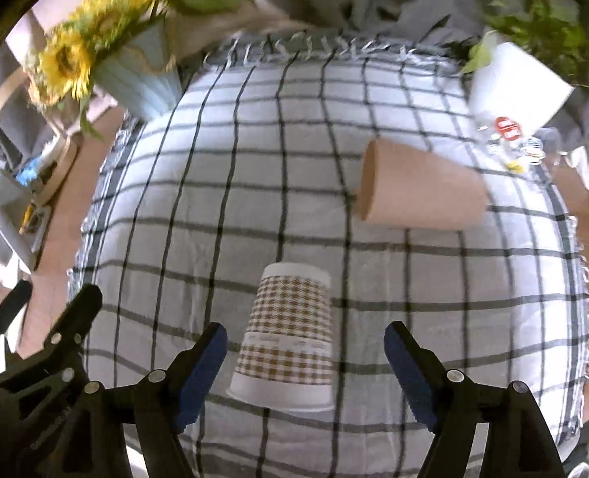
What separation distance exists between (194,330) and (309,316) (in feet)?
0.390

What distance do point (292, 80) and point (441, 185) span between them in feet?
0.919

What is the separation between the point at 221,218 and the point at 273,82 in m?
0.238

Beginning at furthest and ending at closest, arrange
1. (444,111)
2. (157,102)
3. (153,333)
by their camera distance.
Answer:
(157,102), (444,111), (153,333)

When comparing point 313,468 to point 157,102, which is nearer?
point 313,468

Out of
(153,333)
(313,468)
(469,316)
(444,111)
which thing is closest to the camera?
(313,468)

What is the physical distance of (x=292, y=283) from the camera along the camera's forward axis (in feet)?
0.515

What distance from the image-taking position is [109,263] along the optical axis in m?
0.240

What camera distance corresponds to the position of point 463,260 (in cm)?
19.4

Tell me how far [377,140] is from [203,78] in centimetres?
37.2

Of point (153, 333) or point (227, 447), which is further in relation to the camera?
point (153, 333)

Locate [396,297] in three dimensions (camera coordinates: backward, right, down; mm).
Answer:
(-191, 85, 48)

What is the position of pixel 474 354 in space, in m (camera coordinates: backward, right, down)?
(-0.159, 0.158, 0.099)

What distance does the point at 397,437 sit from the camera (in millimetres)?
143

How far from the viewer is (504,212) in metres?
0.205

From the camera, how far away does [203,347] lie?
0.089 m

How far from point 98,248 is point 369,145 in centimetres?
33.5

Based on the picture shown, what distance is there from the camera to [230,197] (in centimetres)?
24.7

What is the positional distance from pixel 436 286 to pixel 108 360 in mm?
349

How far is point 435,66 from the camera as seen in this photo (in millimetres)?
303

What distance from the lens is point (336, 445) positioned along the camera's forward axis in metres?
0.148

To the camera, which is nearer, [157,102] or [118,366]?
[118,366]

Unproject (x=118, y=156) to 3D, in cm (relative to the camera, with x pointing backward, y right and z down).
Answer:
(-31.8, -28.8, -14.2)
